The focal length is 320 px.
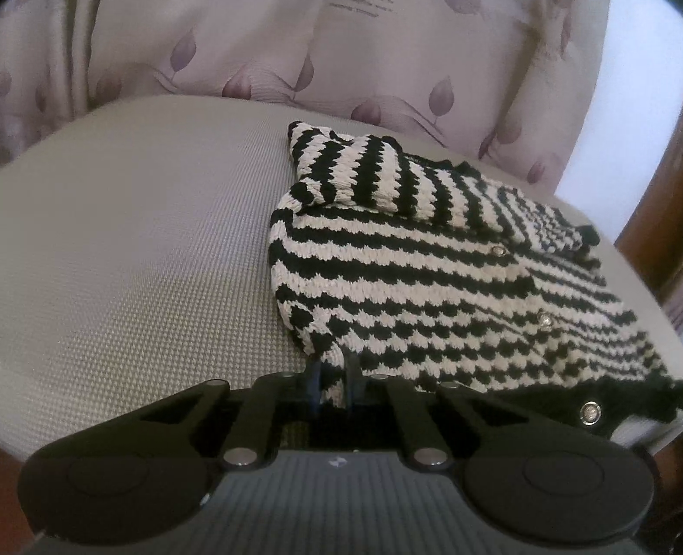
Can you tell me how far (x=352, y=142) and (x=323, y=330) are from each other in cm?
26.2

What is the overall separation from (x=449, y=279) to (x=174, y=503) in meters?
0.24

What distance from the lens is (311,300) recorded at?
19.1cm

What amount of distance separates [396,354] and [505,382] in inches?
3.02

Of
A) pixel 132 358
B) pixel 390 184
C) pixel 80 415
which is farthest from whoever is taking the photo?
pixel 390 184

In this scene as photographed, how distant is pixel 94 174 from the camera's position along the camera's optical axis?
245 millimetres

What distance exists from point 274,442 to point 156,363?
0.356 ft

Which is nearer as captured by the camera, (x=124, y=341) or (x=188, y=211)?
(x=124, y=341)

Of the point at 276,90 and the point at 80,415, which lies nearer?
the point at 80,415

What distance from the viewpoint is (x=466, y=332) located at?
0.20 metres

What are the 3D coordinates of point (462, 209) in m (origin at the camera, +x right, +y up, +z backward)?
(0.128, 0.072, -0.319)

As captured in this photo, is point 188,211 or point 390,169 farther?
point 390,169

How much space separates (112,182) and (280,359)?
0.804 ft

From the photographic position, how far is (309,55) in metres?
0.47

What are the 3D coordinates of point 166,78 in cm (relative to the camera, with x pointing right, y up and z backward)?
(-35.1, 40.2, -48.3)

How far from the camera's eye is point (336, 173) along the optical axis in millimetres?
290

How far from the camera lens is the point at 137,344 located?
0.14 metres

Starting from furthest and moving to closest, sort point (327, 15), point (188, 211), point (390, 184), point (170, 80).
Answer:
1. point (170, 80)
2. point (327, 15)
3. point (390, 184)
4. point (188, 211)

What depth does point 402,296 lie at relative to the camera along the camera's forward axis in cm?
21.8

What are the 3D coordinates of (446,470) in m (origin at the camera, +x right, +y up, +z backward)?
(0.022, -0.040, -0.055)

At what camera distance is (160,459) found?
5.1 centimetres

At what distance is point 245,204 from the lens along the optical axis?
0.864 feet

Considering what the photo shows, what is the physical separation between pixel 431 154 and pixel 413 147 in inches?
1.47
